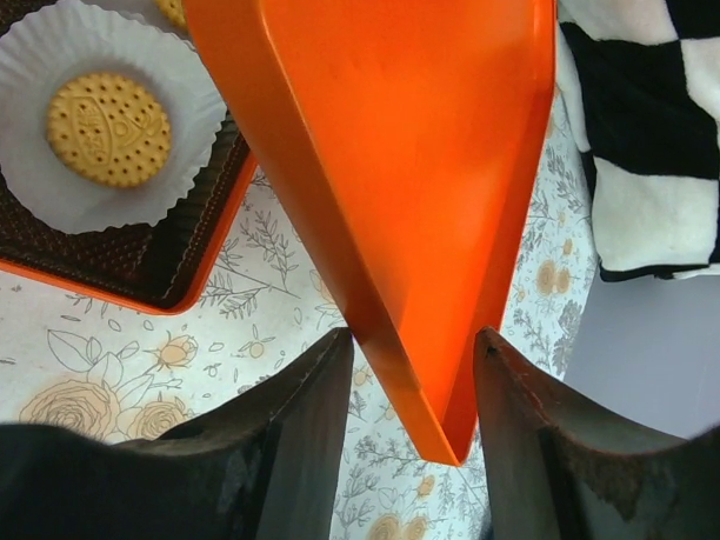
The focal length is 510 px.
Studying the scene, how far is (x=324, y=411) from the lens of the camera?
4.20 inches

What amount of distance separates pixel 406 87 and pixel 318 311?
20.2cm

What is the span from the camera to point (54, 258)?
0.224 m

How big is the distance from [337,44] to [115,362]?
0.203 m

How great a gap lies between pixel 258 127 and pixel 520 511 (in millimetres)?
79

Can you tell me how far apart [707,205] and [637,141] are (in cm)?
9.5

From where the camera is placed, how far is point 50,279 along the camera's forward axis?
186mm

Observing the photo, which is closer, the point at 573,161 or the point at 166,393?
the point at 166,393

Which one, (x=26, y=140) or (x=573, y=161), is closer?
(x=26, y=140)

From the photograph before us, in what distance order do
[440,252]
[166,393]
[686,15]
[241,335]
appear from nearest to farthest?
1. [440,252]
2. [166,393]
3. [241,335]
4. [686,15]

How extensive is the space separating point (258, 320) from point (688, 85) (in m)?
0.378

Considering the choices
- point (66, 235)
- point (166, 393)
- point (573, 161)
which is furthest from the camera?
point (573, 161)

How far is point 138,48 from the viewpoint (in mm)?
238

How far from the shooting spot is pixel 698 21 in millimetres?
348

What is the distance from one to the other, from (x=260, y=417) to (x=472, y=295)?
0.171 metres

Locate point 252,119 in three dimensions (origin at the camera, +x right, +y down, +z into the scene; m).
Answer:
(-0.018, -0.026, 0.090)

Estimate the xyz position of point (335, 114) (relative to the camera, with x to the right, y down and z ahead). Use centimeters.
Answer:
(-0.5, -3.7, 12.4)

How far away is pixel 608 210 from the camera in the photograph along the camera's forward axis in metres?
0.547

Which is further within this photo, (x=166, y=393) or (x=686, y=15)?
(x=686, y=15)

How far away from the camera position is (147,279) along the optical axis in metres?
0.239

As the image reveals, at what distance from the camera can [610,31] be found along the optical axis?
15.85 inches

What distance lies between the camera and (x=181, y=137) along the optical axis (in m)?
0.253

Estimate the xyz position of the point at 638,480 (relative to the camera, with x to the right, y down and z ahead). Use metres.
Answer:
(0.025, 0.019, 0.043)
